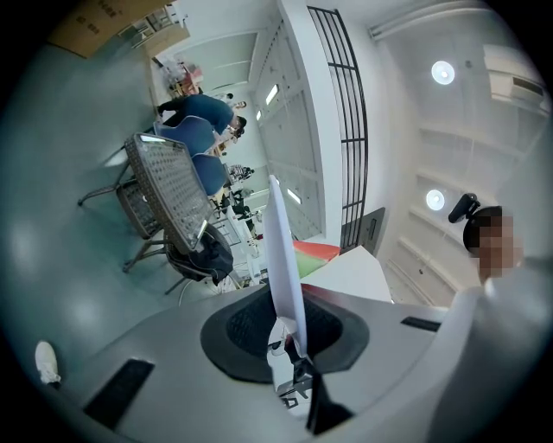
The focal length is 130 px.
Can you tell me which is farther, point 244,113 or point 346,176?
point 244,113

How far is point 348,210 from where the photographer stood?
3072 millimetres

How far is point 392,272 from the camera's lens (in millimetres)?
4531

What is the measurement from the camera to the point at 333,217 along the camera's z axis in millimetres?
2796

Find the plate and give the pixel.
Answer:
(281, 251)

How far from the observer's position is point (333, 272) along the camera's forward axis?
321.0 cm

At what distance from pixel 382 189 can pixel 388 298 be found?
293.1 cm

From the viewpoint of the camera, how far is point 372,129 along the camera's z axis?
88.99 inches

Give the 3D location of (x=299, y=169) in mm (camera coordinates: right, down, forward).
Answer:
(639, -1493, 3704)

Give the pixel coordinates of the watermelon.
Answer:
[318,254]

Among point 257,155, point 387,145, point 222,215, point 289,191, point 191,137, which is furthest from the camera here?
point 257,155

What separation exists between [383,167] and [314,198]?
2.134 metres

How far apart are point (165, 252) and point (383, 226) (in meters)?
5.399

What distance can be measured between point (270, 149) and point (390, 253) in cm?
717.3

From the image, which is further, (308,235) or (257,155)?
(257,155)

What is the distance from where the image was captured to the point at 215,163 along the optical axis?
48.78 inches

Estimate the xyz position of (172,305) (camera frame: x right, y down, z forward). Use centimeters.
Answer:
(-93.0, 76.3, 84.0)

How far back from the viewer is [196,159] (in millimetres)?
1114

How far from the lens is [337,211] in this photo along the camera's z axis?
2.731m
